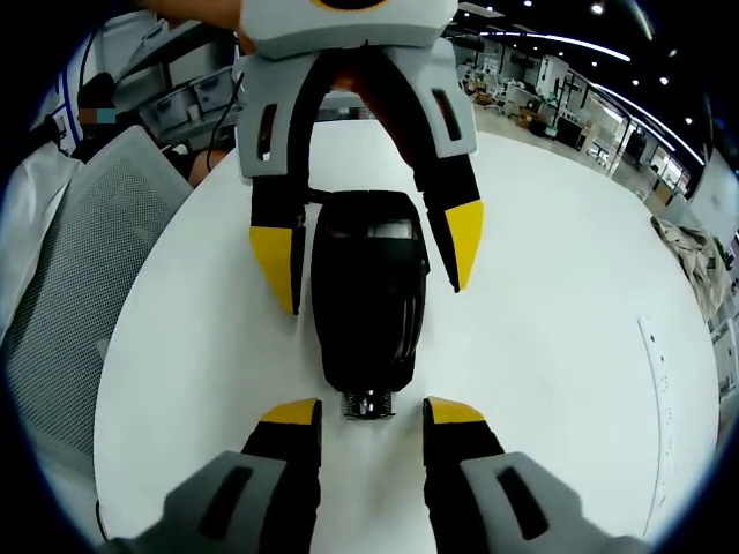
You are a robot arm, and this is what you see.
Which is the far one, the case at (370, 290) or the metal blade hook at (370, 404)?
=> metal blade hook
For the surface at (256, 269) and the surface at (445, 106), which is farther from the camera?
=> surface at (256, 269)
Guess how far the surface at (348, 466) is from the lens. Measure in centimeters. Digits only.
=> 10.6
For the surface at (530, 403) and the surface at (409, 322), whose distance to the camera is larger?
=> surface at (530, 403)
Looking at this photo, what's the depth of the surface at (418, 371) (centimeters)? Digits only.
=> 14.0
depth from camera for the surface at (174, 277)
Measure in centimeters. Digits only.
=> 17.7
